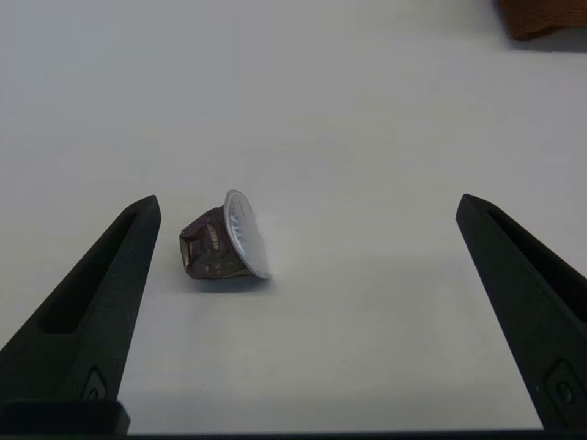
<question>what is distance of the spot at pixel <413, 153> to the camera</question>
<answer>The picture puts the spot at pixel <413, 153> at a depth of 18.3 cm.</answer>
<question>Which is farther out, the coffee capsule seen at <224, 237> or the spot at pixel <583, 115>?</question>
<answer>Comparing how far the coffee capsule seen at <224, 237> and the spot at pixel <583, 115> are from the camera, the farther is the spot at pixel <583, 115>.</answer>
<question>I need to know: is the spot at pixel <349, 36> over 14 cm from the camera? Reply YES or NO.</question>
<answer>YES</answer>
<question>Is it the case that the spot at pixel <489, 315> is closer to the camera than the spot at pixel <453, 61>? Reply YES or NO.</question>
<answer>YES</answer>
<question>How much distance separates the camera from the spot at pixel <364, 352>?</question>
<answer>Looking through the camera, the spot at pixel <364, 352> is about 14.5 cm away.</answer>
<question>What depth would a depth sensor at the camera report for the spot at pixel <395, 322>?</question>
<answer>The distance from the camera to the spot at pixel <395, 322> is 15.0 cm.</answer>
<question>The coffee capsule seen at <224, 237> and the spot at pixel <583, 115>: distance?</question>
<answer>The Euclidean distance from the coffee capsule seen at <224, 237> to the spot at pixel <583, 115> measures 18.0 cm.</answer>
